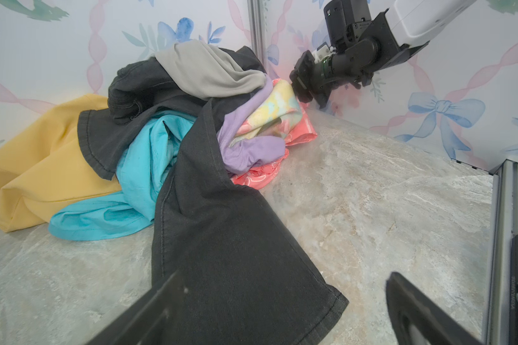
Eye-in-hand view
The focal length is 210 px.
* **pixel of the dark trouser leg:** x=231, y=246
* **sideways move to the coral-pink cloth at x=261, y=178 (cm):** left 4.0
